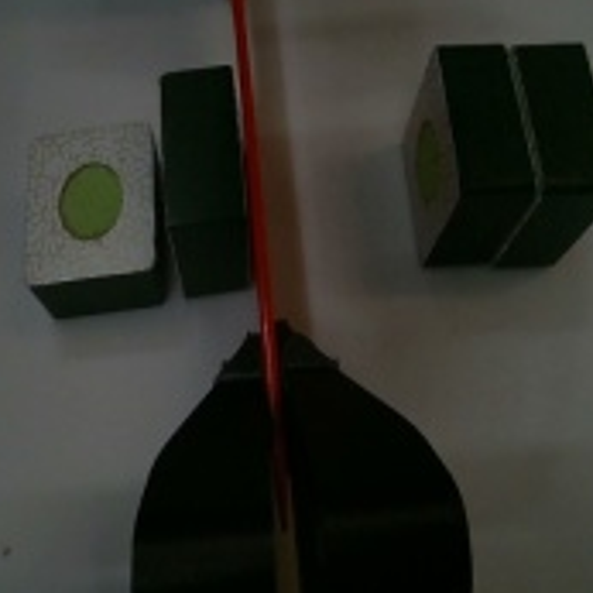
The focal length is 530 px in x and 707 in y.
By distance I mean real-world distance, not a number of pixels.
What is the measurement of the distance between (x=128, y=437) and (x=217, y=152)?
2.55 inches

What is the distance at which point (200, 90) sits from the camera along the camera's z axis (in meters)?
0.14

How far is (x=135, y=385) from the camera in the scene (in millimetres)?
150

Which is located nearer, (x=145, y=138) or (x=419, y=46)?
(x=145, y=138)

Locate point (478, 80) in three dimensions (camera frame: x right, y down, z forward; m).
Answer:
(0.047, -0.042, 0.140)

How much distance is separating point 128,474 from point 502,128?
0.394 feet

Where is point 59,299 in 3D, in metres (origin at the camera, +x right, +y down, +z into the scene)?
(-0.066, 0.001, 0.143)

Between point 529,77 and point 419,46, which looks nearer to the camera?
point 529,77

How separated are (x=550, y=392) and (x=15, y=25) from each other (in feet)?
0.65

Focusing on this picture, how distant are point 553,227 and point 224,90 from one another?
0.09 meters

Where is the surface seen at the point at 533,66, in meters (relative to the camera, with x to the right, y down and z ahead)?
(0.061, -0.045, 0.142)

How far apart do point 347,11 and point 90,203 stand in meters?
0.11

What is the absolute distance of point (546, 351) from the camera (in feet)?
0.53

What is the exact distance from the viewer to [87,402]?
147mm

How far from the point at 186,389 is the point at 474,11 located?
0.14m

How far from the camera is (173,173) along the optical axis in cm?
12.9

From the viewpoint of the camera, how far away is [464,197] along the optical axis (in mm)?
133

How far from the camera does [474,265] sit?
0.548 ft

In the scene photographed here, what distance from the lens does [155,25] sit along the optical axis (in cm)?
18.4

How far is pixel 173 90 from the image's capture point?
13.5cm
